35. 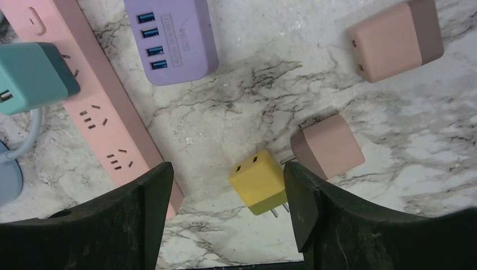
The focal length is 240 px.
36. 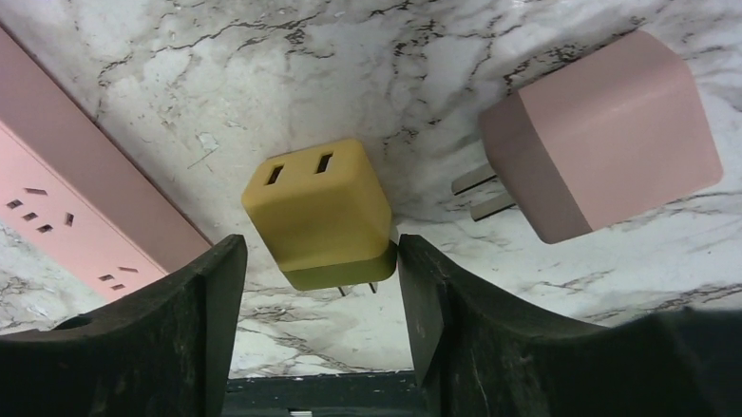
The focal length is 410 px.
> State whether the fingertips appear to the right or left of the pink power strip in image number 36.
right
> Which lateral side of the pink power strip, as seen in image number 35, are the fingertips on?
right
